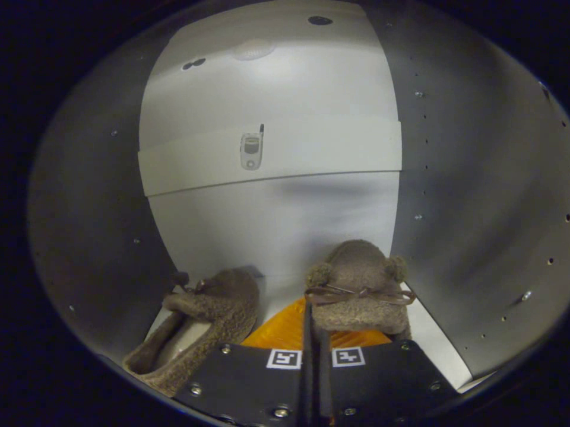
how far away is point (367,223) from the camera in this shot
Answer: I'd estimate 23.4 centimeters.
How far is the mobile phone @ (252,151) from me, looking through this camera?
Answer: It's roughly 20.8 centimeters from the lens.
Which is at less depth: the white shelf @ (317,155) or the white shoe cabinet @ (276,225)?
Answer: The white shelf is the nearer one.
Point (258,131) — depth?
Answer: The depth is 20.0 centimeters.
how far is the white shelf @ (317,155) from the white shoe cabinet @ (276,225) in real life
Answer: My estimate is 10.7 centimeters.
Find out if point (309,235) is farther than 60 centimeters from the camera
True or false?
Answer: False
